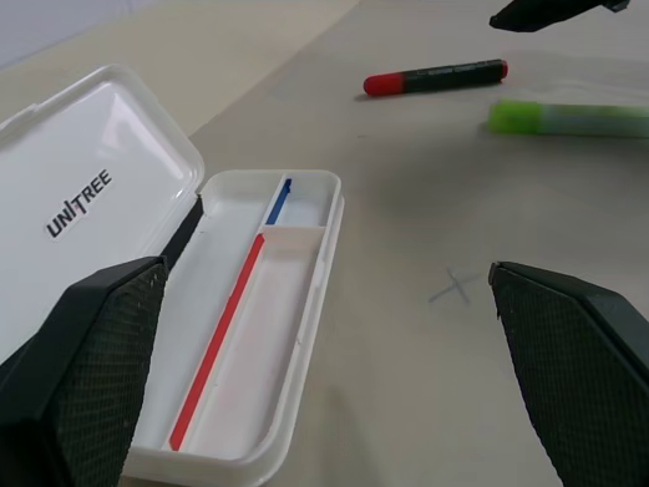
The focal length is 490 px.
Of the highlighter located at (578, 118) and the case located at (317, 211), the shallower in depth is the case.
